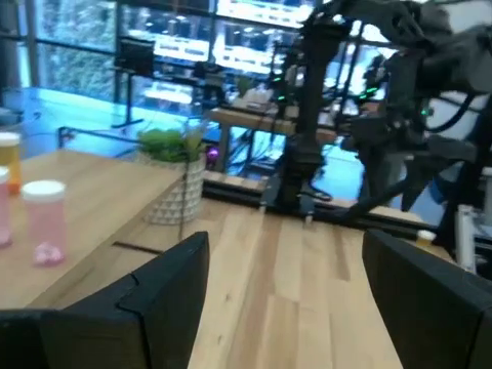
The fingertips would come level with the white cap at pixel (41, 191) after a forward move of 122 mm.
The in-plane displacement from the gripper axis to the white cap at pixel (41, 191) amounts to 163 mm to the left and 27 mm down.
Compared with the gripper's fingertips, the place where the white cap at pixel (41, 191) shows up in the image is higher.
